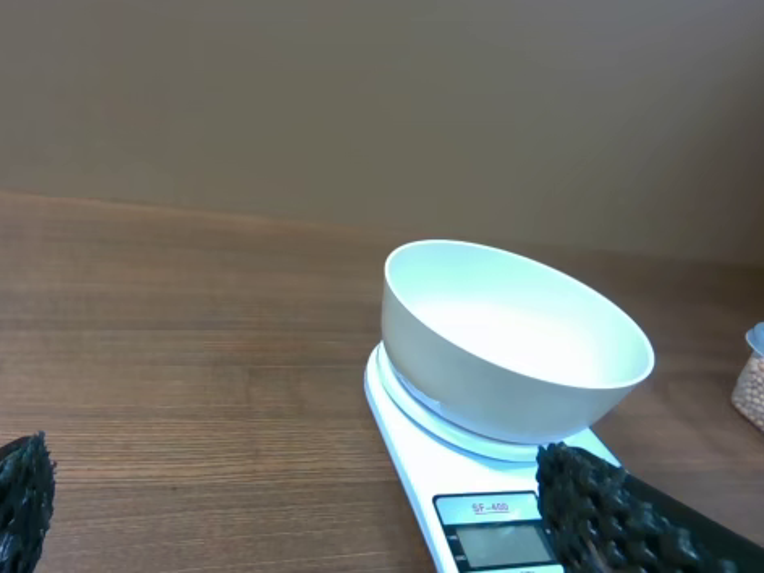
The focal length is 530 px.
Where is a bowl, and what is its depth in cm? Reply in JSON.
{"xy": [518, 352], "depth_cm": 39.2}
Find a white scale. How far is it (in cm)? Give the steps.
Pixel: (466, 473)
Edge pixels: (404, 485), (507, 442)
Span in pixels = sqrt((507 - 404)**2 + (485 - 442)**2) = 112 px
True span ~ 6.5 cm
Distance = focal length * true span / span in pixels = 530 * 6.5 / 112 = 30.8 cm
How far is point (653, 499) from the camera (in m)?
0.072
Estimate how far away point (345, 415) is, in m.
0.358
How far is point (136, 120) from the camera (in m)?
0.547
